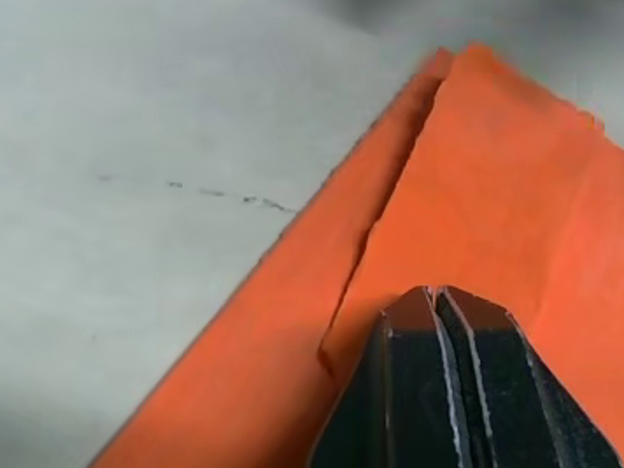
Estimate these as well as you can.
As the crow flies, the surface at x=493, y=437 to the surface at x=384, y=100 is three inches.
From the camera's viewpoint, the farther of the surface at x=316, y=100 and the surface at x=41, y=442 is the surface at x=316, y=100.
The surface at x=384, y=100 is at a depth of five inches.
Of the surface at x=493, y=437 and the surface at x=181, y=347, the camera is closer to the surface at x=493, y=437.
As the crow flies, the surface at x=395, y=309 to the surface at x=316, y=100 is two inches.
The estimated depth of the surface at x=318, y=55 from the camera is five inches.
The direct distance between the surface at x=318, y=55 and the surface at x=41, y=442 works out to three inches.
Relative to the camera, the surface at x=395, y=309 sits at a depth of four inches.
